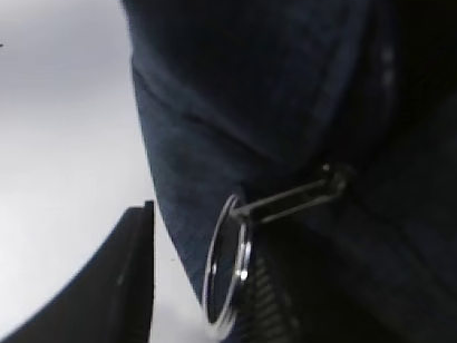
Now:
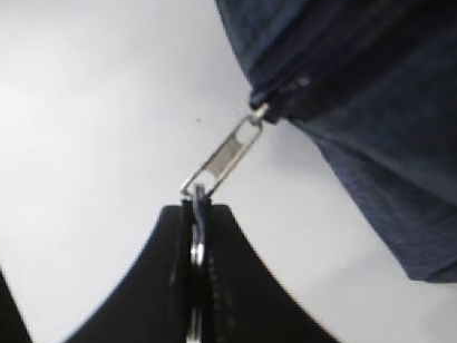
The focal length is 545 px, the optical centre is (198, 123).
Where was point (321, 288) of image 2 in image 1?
out of view
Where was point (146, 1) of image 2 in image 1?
[49, 165]
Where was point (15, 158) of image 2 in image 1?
out of view
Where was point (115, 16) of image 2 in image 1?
[7, 176]
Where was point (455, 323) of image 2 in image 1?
out of view
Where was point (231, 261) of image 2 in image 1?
on the gripper
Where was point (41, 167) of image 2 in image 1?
out of view
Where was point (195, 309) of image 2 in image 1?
on the gripper
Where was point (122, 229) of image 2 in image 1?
out of view
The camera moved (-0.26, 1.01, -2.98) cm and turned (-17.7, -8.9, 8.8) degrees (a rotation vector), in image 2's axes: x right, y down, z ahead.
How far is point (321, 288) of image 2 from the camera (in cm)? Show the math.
Same point in image 1: out of view, so can't triangulate
Estimated depth ≈ 19.0 cm
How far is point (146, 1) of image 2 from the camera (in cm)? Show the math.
Same point in image 1: (49, 165)
Lens distortion: small
Corrected for the turn = (49, 165) rotated by (17.7, 8.9, -8.8) degrees = (130, 12)
Shift in x = 130 − 146 = -16 px
Pixels from centre = 130 − 198 = -68 px
Depth = (focal length × move right − pixels from centre × move ahead) / shift = (545 × (-0.26) − (-68) × (-2.98)) / (-16) = (-141.7 − 202.64) / (-16) = -344.34 / (-16) = 21.5 cm
